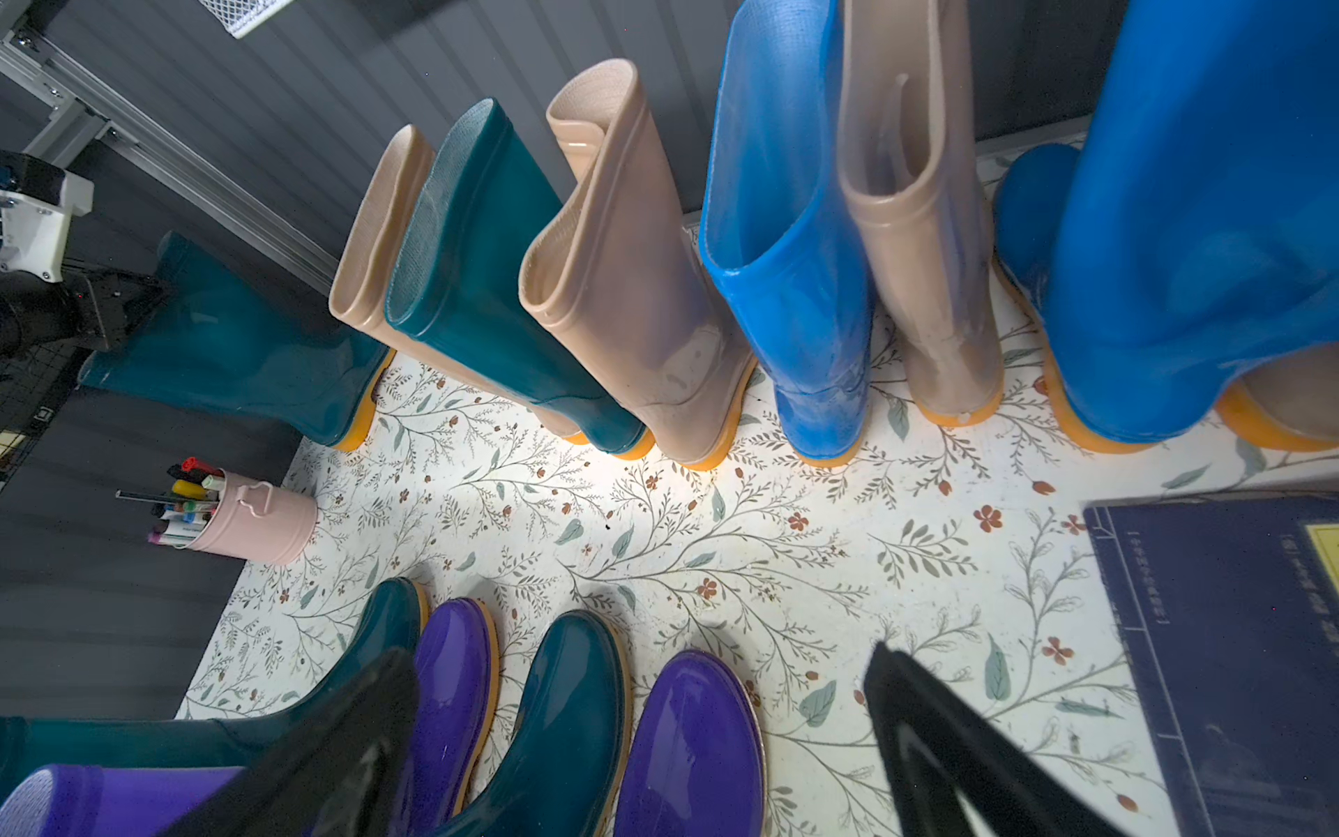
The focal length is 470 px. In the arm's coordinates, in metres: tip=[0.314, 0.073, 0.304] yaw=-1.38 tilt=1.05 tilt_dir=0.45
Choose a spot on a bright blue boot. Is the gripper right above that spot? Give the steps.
Bright blue boot: pixel (1169, 239)
Going straight down, the gripper lands at: (821, 703)
Error right in the picture ≈ 0.205 m
Error up in the picture ≈ 0.175 m
Picture right, in the arm's axes = (cos(yaw), sin(yaw)) = (cos(-1.38), sin(-1.38)) = (0.190, -0.982)
Picture up, in the arm's axes = (-sin(yaw), cos(yaw)) = (0.982, 0.190)
Move = error right × picture right + error up × picture up = 0.205 × (0.190, -0.982) + 0.175 × (0.982, 0.190) = (0.211, -0.168) m
Goal = tip + move = (0.314, 0.073) + (0.211, -0.168) = (0.525, -0.095) m
Distance to move = √(0.211² + (-0.168)²) = 0.270 m
Lined up (within 0.02 m)? 0.270 ≥ 0.02, so no
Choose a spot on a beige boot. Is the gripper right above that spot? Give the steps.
Beige boot: pixel (616, 289)
Going straight down, the gripper lands at: (821, 703)
Error right in the picture ≈ -0.046 m
Error up in the picture ≈ 0.168 m
Picture right, in the arm's axes = (cos(yaw), sin(yaw)) = (cos(-1.38), sin(-1.38)) = (0.190, -0.982)
Picture up, in the arm's axes = (-sin(yaw), cos(yaw)) = (0.982, 0.190)
Move = error right × picture right + error up × picture up = -0.046 × (0.190, -0.982) + 0.168 × (0.982, 0.190) = (0.156, 0.077) m
Goal = tip + move = (0.314, 0.073) + (0.156, 0.077) = (0.470, 0.150) m
Distance to move = √(0.156² + 0.077²) = 0.174 m
Lined up (within 0.02 m)? 0.174 ≥ 0.02, so no
